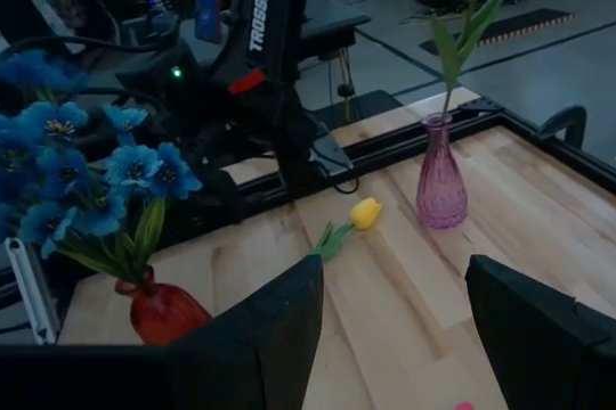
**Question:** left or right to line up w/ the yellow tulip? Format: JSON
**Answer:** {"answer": "left"}

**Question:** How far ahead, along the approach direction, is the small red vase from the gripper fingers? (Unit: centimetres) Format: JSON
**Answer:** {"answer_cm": 21.6}

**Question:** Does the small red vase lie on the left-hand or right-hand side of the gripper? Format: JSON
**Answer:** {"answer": "left"}

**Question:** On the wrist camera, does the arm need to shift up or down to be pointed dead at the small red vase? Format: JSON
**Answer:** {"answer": "down"}

